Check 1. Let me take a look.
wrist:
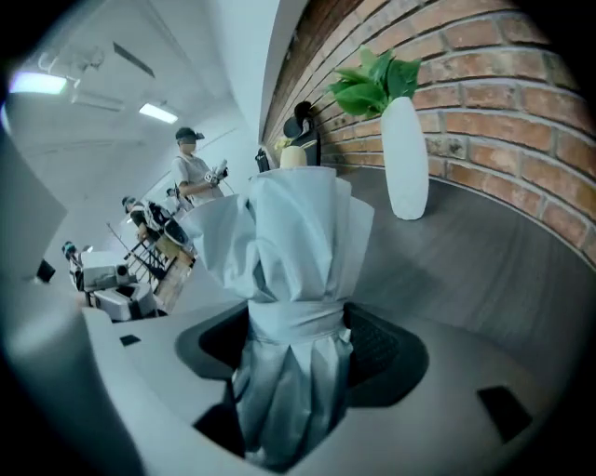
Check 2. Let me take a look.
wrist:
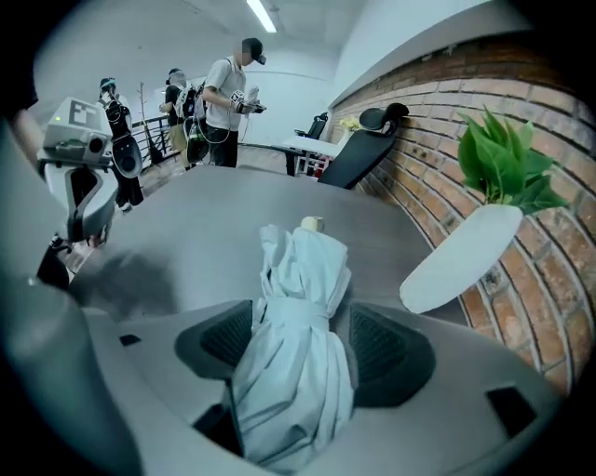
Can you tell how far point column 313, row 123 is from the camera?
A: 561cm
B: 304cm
B: 304cm
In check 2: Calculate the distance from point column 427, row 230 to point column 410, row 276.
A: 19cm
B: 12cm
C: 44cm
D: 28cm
D: 28cm
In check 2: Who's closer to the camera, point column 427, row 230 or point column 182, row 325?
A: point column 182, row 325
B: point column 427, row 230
A: point column 182, row 325
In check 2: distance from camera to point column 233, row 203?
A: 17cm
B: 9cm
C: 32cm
C: 32cm
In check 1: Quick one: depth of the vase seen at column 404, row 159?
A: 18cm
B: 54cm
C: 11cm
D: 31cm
A: 18cm
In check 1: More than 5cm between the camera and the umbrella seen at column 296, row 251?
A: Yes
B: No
A: Yes
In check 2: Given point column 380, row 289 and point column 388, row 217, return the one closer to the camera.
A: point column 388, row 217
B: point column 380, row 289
B: point column 380, row 289
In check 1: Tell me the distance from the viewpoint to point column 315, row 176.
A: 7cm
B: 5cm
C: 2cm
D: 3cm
A: 7cm
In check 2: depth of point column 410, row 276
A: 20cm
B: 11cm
A: 20cm
